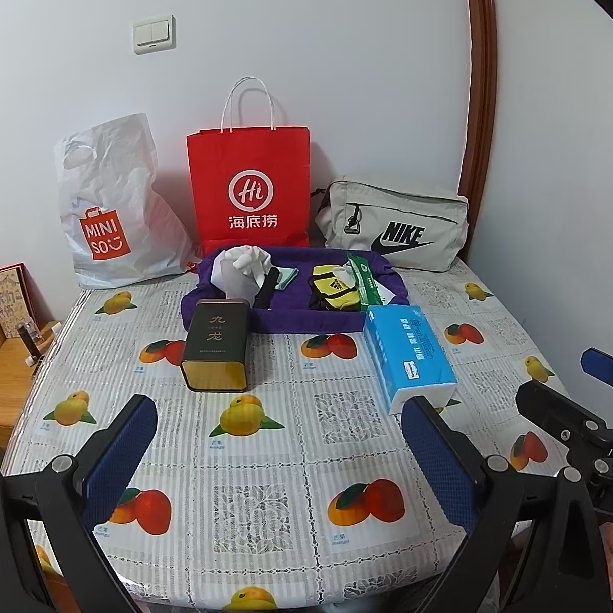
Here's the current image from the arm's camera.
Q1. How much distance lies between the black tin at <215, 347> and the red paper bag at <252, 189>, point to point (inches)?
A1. About 13.1 in

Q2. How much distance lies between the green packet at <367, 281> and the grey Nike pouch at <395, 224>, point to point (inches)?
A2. About 6.8 in

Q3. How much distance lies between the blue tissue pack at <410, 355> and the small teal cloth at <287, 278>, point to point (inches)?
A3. About 11.4 in

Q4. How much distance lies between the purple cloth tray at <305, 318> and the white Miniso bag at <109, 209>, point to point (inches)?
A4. About 14.8 in

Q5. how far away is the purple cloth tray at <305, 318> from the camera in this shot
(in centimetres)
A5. About 46.4 cm

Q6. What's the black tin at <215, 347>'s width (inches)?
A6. About 3.1 in

